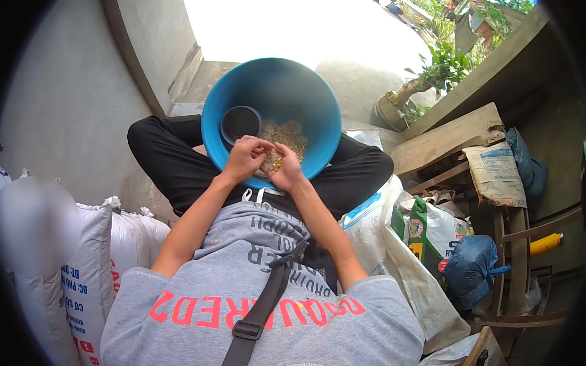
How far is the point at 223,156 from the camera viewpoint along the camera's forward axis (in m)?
0.51

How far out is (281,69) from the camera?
0.47 m

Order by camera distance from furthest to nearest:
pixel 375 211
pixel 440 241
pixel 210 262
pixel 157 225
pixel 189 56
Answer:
1. pixel 189 56
2. pixel 375 211
3. pixel 157 225
4. pixel 440 241
5. pixel 210 262

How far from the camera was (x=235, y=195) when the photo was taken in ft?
1.51

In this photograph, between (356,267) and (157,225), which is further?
(157,225)

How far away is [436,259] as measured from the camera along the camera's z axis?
543 millimetres

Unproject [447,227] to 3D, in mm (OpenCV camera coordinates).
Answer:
(589, 169, 563)

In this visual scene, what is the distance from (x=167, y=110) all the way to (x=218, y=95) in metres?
0.92

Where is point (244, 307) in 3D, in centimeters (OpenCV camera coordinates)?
(-6.1, 15.5, 20.4)

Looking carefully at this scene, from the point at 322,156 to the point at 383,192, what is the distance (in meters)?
0.62

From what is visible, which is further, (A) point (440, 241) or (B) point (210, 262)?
(A) point (440, 241)

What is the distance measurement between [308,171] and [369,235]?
0.45 m

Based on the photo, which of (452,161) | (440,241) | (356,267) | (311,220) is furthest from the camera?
(452,161)

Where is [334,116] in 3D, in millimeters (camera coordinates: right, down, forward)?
(117, -187, 524)

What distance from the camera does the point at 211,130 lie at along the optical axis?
19.55 inches

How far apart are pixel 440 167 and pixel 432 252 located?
104.0 cm

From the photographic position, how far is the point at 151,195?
960 millimetres

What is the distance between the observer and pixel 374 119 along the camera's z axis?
158.9 cm

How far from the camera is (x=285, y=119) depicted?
0.64 m

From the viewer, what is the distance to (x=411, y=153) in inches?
44.09

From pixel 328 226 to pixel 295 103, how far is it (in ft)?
1.25

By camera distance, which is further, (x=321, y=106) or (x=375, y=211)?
(x=375, y=211)

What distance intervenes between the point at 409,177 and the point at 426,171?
0.854ft
